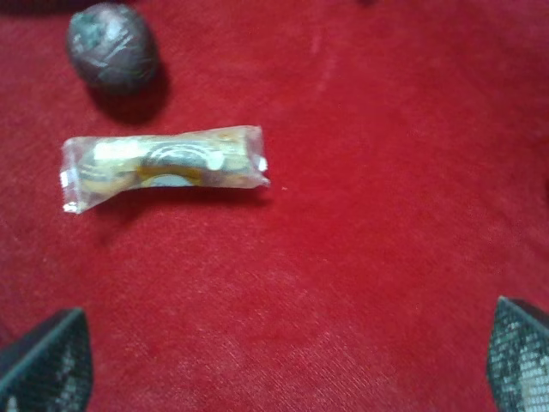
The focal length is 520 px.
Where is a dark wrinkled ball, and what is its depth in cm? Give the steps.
Pixel: (111, 47)
Edge pixels: (73, 66), (150, 32)
Size in pixels = sqrt((150 - 73)^2 + (66 - 32)^2) = 84 px
Actual size: about 5.4 cm
Distance from the camera = focal length * actual size / size in pixels = 520 * 5.4 / 84 = 33.4 cm
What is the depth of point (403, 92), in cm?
39.6
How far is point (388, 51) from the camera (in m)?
0.40
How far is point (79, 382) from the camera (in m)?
0.10
